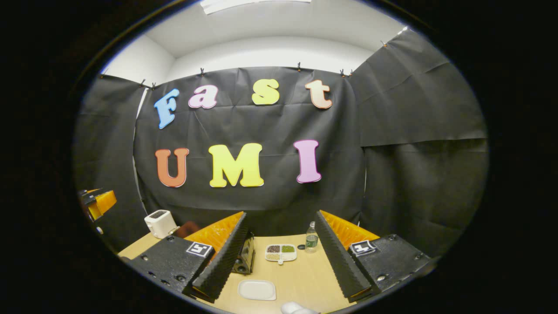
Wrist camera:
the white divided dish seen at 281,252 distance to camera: 57 cm
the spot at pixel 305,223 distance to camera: 88 cm
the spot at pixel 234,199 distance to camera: 84 cm
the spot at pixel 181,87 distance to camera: 81 cm
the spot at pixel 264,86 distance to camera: 93 cm
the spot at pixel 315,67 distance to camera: 101 cm
